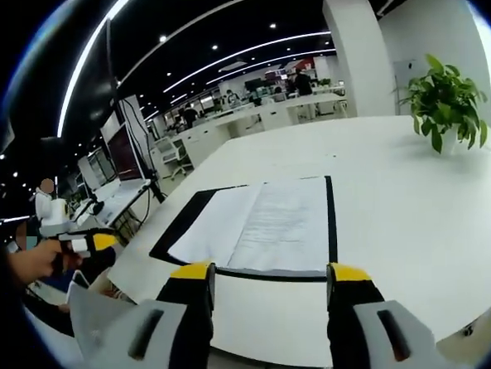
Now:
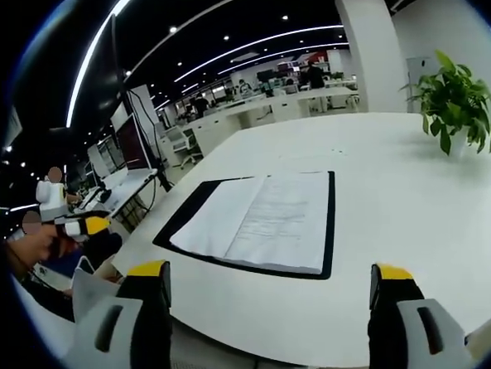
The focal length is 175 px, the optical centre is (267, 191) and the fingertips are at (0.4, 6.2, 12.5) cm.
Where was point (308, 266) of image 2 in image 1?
[316, 270]
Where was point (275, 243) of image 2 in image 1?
[279, 249]
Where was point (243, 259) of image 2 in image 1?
[246, 267]
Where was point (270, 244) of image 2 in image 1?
[274, 250]
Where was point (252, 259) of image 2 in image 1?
[257, 267]
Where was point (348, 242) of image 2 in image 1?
[351, 244]
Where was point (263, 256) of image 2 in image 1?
[268, 263]
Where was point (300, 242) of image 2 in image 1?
[304, 247]
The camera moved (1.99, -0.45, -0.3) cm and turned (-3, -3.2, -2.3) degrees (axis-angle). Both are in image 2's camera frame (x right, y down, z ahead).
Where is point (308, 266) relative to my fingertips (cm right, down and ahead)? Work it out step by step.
Match in image 1: (316, 270)
Lens distortion: too large to triangulate
Depth by eye ~ 25.4 cm
Right of the camera ~ 6.6 cm
Down from the camera ~ 11.9 cm
Offset = (right, down, depth) - fingertips = (6.6, 11.9, 25.4) - (0.4, 6.2, 12.5) = (6.2, 5.7, 12.9) cm
Between the fingers? no
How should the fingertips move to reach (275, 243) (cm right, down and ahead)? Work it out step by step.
Match in image 1: (279, 249)
Lens distortion: small
Without the rotation = (279, 249) rotated by (3, 3.2, 2.3) degrees = (286, 240)
Shift in x = 286 - 275 = 11 px
Pixels from centre = 286 - 267 = 19 px
Depth = (focal length * move right - pixels from centre * move ahead) / shift = (175 * 1.99 - 19 * (-0.3)) / 11 = (348.25 - (-5.7)) / 11 = 353.95 / 11 = 32.2 cm
Right of the camera ~ 1.6 cm
Down from the camera ~ 9.9 cm
Offset = (right, down, depth) - fingertips = (1.6, 9.9, 32.2) - (0.4, 6.2, 12.5) = (1.2, 3.7, 19.7) cm
Between the fingers? no
